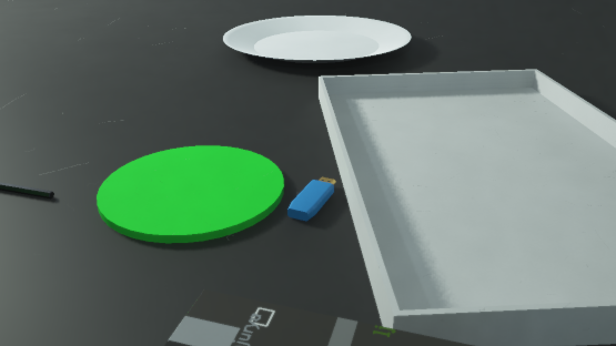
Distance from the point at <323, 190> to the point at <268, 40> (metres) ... 0.31
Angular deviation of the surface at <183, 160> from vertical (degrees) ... 90
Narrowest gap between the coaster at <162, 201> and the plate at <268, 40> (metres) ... 0.15
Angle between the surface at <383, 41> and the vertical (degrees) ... 71
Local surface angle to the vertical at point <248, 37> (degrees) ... 70
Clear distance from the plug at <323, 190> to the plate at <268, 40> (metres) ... 0.18
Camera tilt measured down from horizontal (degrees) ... 28
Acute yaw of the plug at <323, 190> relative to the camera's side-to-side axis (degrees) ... 66
